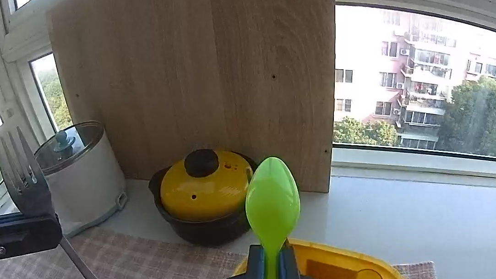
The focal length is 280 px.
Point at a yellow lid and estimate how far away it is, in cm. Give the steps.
Pixel: (206, 185)
Edge pixels: (206, 149), (206, 220)
Apparent size = 220 - 149 = 71 px
Physical size: about 10.2 cm
Distance = focal length * physical size / apparent size = 280 * 10.2 / 71 = 40.2 cm
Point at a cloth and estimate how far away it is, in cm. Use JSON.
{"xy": [155, 272], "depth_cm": 38.8}
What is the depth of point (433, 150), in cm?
52.3
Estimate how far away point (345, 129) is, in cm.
54.3
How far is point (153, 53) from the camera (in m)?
0.403
